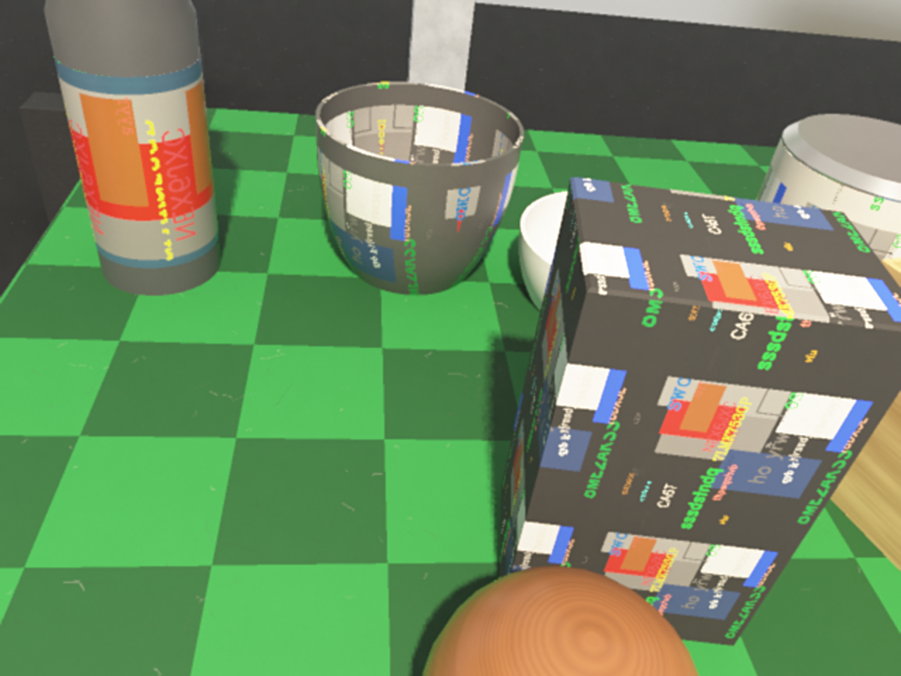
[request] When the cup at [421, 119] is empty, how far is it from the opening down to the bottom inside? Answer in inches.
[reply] around 2.9 in
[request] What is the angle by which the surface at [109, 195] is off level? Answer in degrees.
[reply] around 90°
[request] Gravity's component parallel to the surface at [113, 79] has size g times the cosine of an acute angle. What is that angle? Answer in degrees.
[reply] around 1°
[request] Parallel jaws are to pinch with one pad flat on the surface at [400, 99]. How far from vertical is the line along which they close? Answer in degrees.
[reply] around 89°
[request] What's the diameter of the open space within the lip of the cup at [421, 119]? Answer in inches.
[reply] around 3.6 in
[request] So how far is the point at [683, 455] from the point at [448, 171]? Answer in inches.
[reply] around 6.6 in
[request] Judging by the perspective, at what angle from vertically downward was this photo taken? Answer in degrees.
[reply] around 52°
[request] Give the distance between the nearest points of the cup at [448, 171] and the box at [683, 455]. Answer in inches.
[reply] around 4.2 in
